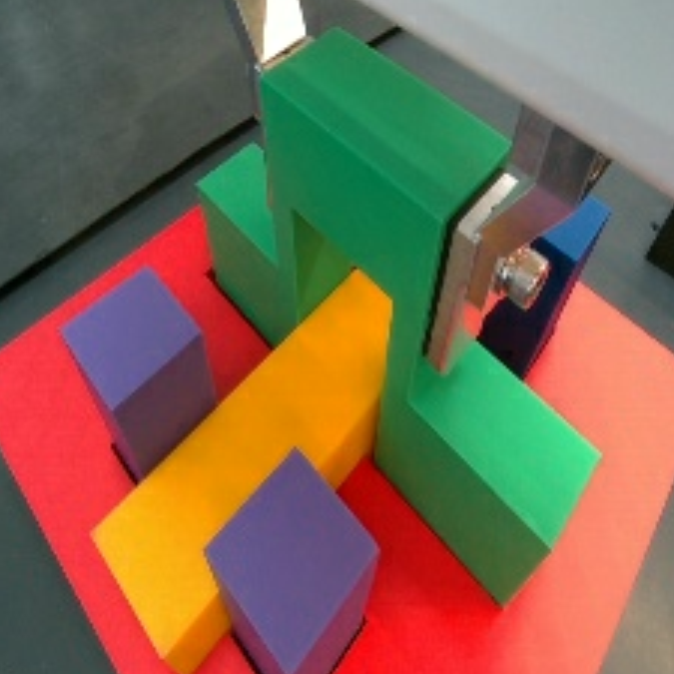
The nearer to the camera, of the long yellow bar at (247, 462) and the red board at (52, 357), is the long yellow bar.
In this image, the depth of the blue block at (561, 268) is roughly 16.7cm.
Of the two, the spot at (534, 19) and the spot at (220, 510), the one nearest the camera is the spot at (534, 19).
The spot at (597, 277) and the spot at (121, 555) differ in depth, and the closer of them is the spot at (121, 555).
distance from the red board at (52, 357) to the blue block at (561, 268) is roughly 20.5cm
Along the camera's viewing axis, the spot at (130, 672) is 14.2cm out.
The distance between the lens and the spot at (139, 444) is 14.1cm.
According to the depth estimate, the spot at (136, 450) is 14.1cm from the camera.
